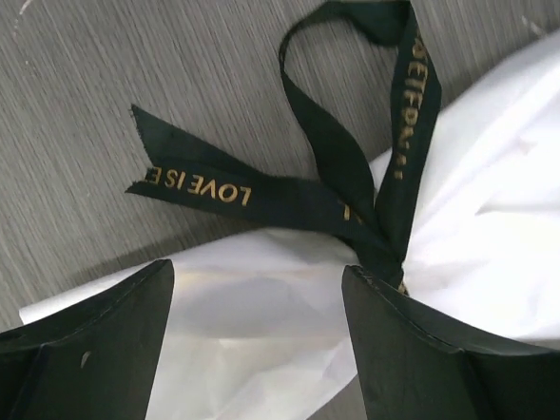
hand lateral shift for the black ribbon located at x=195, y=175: Left: 3.3 cm.
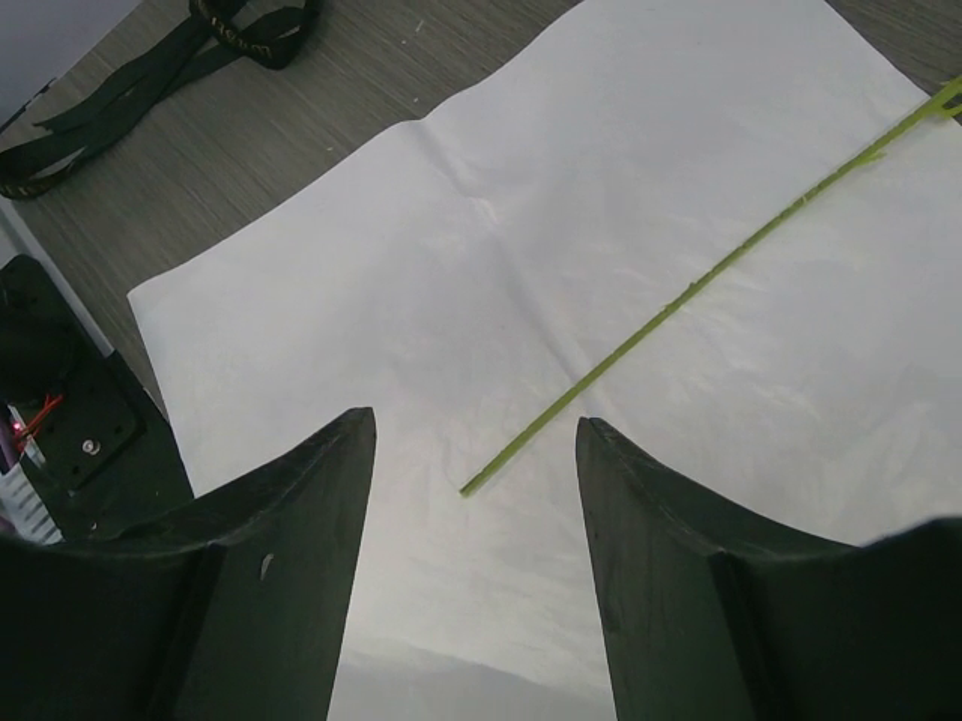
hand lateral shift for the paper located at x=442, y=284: Left: 2.4 cm.
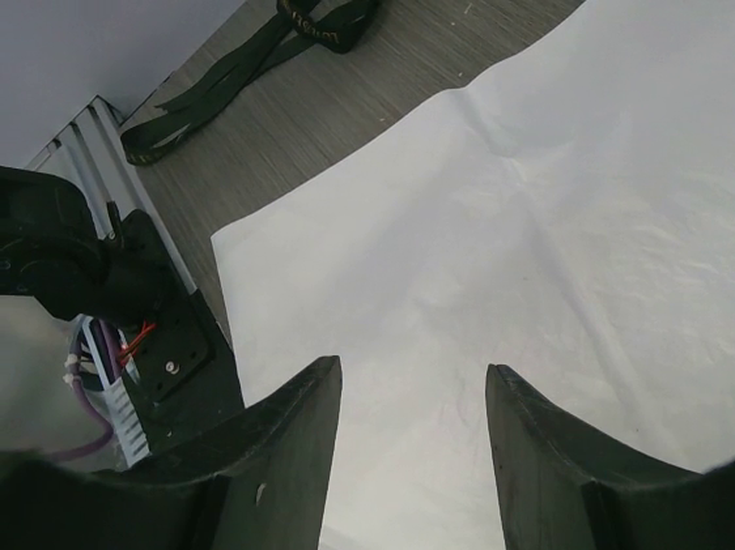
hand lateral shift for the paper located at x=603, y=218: Right: 11.9 cm.
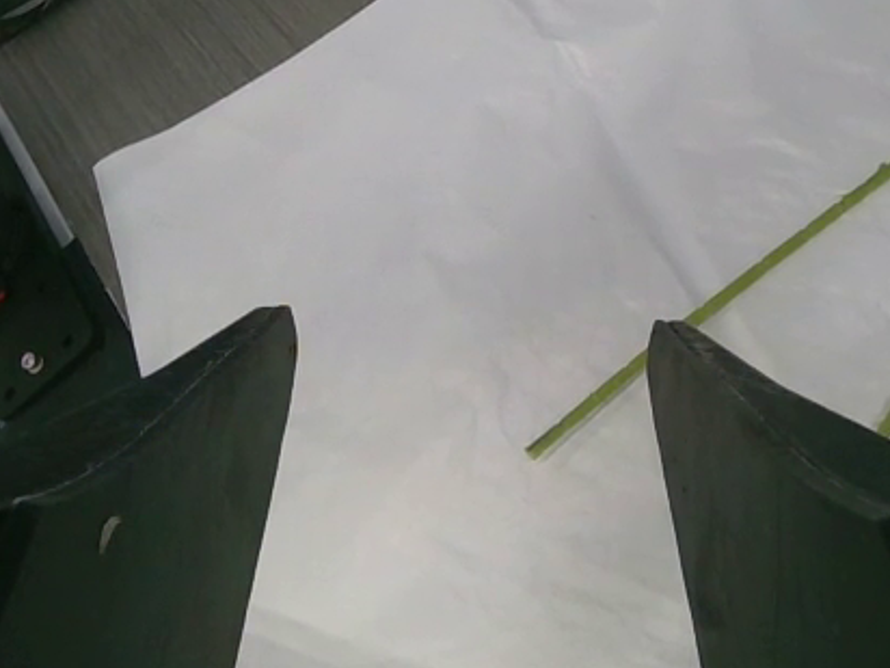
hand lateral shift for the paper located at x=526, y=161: Right: 2.2 cm.
